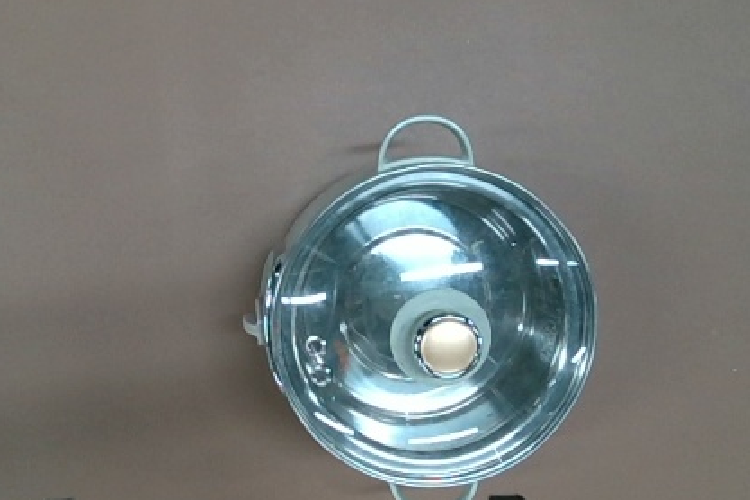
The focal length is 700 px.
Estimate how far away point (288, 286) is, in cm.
53.4
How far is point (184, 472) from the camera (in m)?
0.65
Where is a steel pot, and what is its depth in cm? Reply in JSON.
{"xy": [423, 321], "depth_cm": 46.8}
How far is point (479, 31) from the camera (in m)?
0.62
